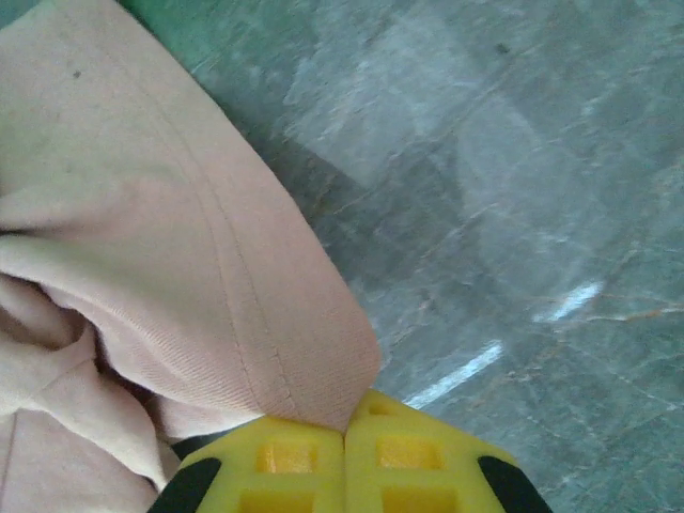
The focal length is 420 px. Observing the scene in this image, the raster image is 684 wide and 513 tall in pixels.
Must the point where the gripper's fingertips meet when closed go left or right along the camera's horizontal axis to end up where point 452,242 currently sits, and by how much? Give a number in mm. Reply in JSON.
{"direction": "right", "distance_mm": 44}

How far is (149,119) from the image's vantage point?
166 mm

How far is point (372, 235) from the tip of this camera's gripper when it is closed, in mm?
99

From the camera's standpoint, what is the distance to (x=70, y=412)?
0.145 metres

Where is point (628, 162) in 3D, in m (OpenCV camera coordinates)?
(0.108, -0.034, 0.158)

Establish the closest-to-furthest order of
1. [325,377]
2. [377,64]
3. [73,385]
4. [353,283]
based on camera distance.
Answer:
1. [325,377]
2. [73,385]
3. [377,64]
4. [353,283]

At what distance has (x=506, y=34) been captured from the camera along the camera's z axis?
0.515ft

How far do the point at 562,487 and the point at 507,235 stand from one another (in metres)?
0.121

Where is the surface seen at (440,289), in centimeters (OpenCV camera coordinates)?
(4.1, 1.6, 18.1)

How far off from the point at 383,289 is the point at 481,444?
11.9 centimetres

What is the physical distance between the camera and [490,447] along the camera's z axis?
0.067 m

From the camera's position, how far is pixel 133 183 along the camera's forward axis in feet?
0.505

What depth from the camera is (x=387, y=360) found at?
0.192 metres

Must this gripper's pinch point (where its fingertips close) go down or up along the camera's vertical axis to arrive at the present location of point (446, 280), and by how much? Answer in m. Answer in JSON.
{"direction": "up", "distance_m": 0.023}

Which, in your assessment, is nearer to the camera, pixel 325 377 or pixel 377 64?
pixel 325 377

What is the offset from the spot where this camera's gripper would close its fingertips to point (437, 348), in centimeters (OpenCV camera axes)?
(4.0, 0.8, 9.3)

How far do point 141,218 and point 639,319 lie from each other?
19.6cm

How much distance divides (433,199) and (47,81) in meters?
0.173

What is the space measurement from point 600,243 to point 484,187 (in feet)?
0.167

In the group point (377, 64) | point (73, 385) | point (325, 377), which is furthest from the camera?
point (377, 64)

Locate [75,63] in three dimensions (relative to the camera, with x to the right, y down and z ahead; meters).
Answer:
(-0.115, -0.080, 0.176)

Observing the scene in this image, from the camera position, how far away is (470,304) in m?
0.180

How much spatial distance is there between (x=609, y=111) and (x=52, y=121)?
0.743ft

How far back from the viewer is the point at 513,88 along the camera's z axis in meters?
0.160

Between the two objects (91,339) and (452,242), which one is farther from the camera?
(452,242)

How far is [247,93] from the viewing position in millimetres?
179

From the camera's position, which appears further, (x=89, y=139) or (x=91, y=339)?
(x=89, y=139)
